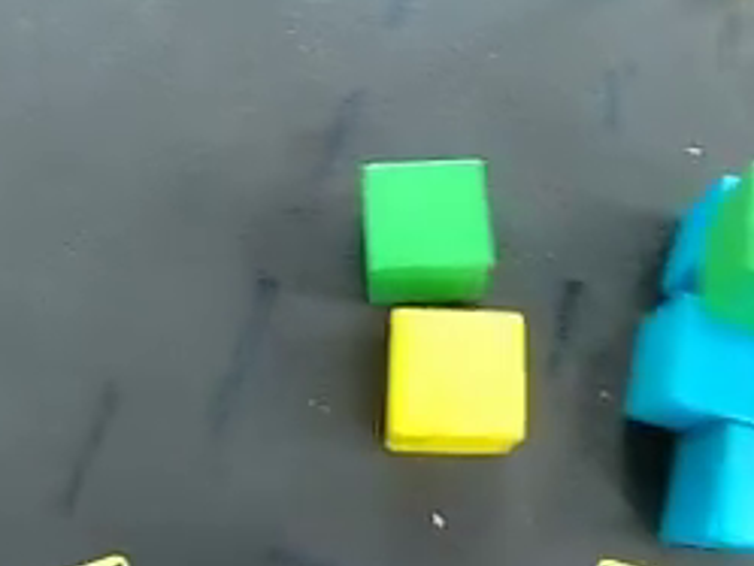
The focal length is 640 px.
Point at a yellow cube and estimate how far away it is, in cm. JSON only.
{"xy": [452, 379], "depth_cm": 14.4}
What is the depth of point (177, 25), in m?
0.213
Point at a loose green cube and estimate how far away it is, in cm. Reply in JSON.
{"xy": [428, 228], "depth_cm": 15.5}
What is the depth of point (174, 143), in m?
0.198
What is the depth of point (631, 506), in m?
0.163
